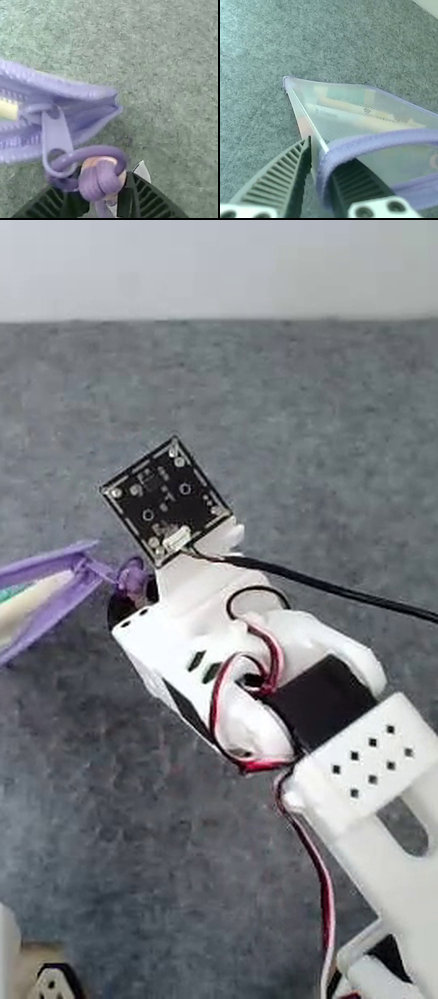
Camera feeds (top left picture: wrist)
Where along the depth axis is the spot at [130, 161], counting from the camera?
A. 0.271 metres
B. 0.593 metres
A. 0.271 metres
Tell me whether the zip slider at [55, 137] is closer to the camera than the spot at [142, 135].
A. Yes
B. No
A. Yes
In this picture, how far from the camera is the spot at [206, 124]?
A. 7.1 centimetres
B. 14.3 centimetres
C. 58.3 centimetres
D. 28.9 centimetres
D. 28.9 centimetres
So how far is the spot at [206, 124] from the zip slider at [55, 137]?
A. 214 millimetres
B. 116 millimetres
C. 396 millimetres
A. 214 millimetres
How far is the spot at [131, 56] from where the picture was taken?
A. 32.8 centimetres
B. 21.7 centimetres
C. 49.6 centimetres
A. 32.8 centimetres
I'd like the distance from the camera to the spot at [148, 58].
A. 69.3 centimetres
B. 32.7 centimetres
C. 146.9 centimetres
B. 32.7 centimetres
